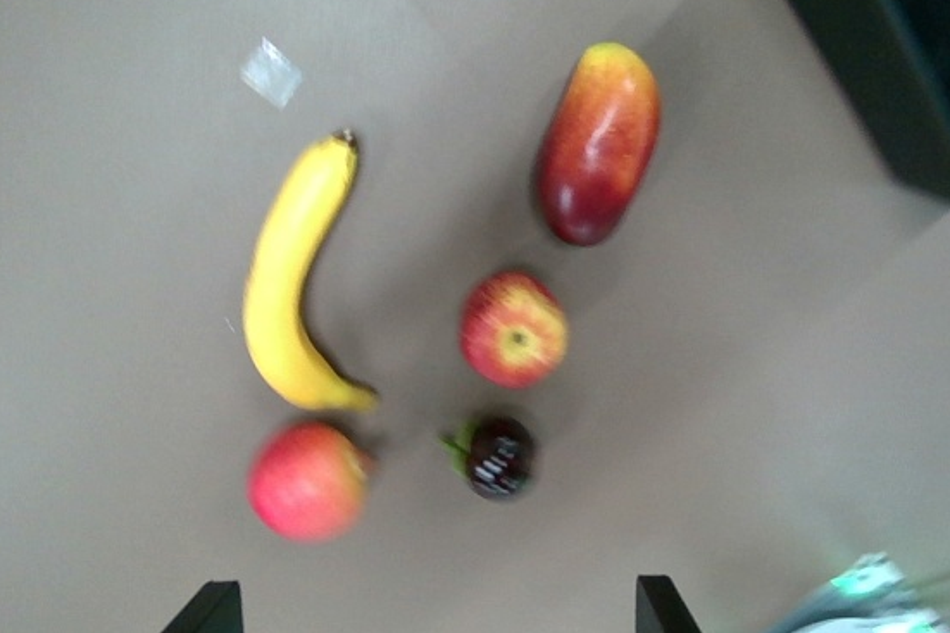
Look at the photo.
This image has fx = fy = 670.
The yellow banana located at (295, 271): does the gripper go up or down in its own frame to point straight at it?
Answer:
Up.
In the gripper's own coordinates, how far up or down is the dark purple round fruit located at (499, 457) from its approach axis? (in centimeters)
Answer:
4.6 centimeters down.
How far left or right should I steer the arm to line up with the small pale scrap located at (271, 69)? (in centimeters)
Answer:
12.0 centimeters left.
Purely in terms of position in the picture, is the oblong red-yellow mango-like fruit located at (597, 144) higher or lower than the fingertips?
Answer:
Higher.
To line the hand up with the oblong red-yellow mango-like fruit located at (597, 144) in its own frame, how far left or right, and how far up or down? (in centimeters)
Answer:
7.5 centimeters right and 15.6 centimeters up.
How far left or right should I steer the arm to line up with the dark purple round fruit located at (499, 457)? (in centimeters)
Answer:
1.9 centimeters right.
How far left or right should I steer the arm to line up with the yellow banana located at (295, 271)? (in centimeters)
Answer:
11.0 centimeters left.
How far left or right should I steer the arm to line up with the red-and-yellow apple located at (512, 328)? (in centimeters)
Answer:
2.6 centimeters right.
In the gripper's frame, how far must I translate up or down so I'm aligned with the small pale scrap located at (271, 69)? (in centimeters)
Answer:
20.4 centimeters up.
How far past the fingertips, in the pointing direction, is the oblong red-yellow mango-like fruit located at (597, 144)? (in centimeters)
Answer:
Approximately 23.9 centimeters.
